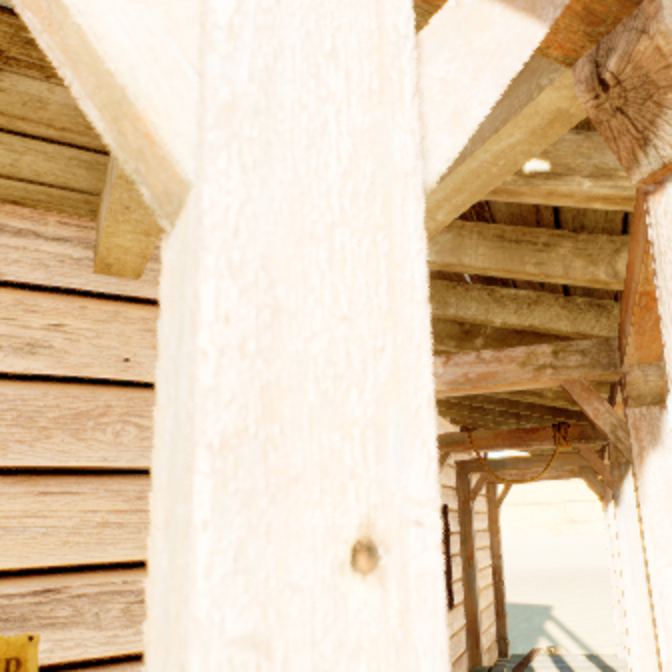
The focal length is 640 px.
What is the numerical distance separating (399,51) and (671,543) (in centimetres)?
259

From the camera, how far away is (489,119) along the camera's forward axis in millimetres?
1396

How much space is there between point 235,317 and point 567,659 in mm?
10170

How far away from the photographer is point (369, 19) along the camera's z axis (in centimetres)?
56

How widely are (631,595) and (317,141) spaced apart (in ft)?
17.3

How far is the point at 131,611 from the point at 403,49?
178 cm

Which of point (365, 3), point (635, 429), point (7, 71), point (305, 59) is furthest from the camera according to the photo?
point (635, 429)

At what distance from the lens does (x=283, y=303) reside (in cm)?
46

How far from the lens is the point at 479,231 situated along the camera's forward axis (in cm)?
246

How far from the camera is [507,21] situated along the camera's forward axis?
27.5 inches

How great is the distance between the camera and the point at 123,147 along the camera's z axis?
0.56m

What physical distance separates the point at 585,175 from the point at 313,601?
158 cm

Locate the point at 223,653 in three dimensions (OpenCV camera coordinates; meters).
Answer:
(-0.06, 0.19, 0.38)

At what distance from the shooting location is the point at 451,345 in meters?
3.85

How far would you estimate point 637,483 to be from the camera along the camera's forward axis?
8.49 ft

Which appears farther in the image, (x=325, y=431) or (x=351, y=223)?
(x=351, y=223)

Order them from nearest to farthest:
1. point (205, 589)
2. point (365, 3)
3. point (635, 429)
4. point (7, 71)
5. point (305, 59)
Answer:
point (205, 589)
point (305, 59)
point (365, 3)
point (7, 71)
point (635, 429)

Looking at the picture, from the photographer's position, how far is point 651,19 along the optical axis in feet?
2.65

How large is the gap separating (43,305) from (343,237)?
5.75 ft

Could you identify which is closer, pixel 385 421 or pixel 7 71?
pixel 385 421

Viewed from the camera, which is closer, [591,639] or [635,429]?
[635,429]

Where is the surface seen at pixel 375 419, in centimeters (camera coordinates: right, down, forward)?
(3, 6, 46)

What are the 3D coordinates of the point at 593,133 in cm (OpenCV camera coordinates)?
(71, -56, 171)
